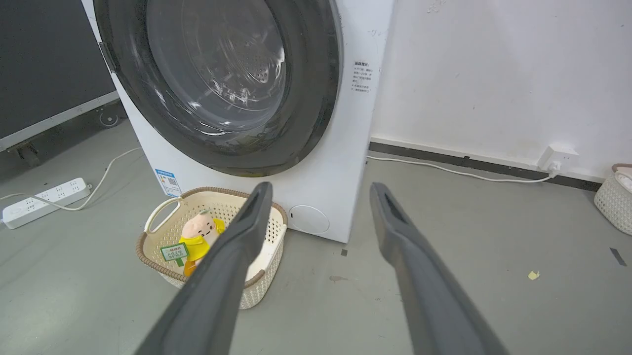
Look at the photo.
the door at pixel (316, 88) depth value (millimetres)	376
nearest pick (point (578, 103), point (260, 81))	point (260, 81)
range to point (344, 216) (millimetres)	597
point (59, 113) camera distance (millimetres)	945
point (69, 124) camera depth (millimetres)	1246
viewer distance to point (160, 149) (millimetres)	649
